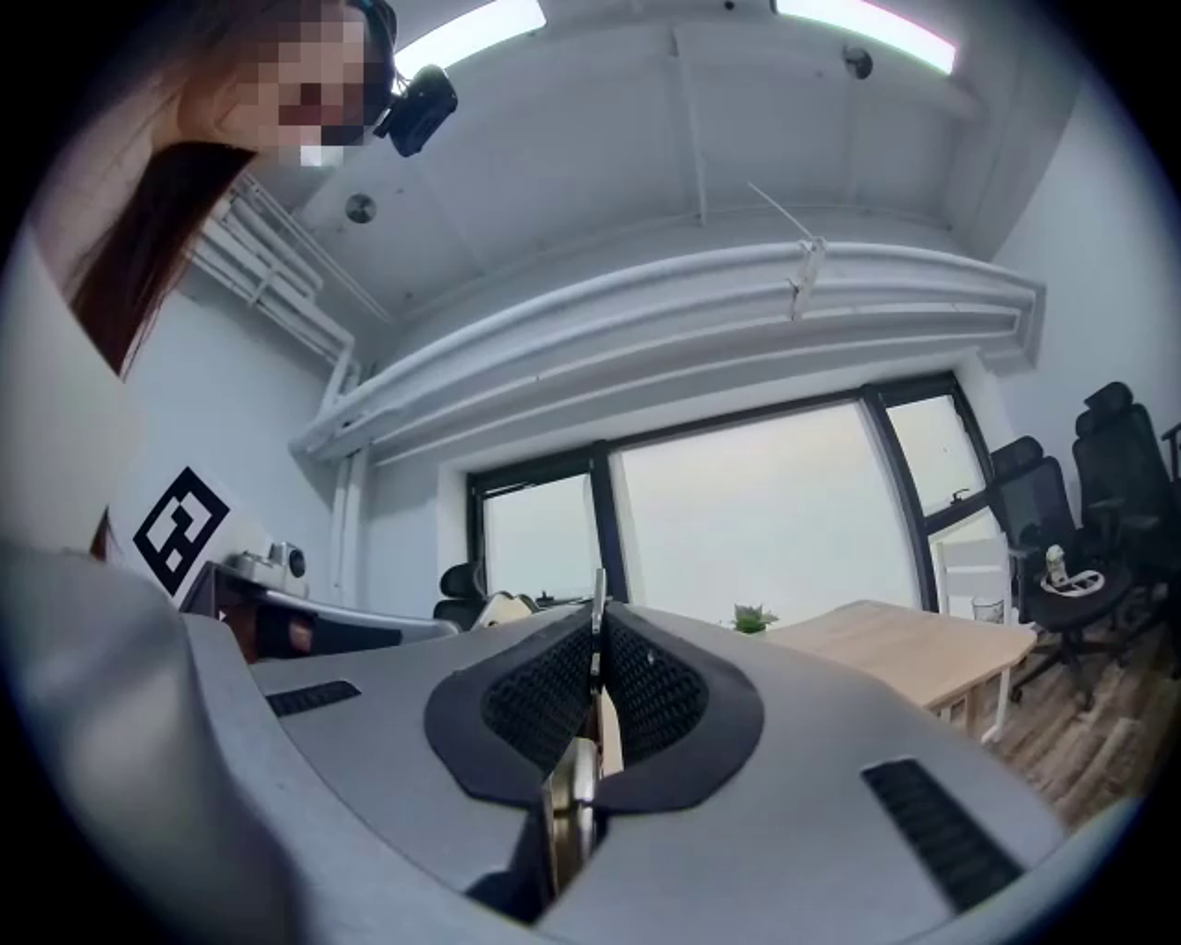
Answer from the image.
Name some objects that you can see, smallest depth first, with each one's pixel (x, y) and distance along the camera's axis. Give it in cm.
1. green potted plant: [748, 619], 70.1 cm
2. black office chair: [464, 589], 115.2 cm

